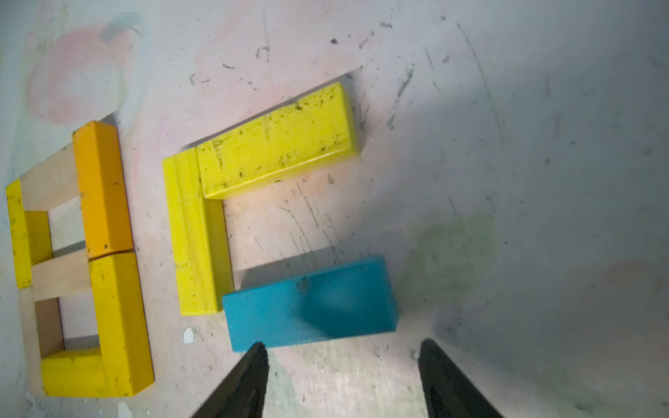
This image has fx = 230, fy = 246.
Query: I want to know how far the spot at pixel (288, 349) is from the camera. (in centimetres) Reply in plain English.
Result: It's 13.4 cm away.
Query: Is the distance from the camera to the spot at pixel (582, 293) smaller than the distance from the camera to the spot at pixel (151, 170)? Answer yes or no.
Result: Yes.
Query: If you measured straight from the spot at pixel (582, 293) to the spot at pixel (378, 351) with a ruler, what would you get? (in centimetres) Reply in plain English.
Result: My estimate is 8.5 cm.
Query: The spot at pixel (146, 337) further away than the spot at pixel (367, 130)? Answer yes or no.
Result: Yes.
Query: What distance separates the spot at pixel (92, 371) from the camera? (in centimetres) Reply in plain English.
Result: It's about 17.6 cm away.
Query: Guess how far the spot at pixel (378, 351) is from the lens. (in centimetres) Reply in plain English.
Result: Looks like 11.6 cm.
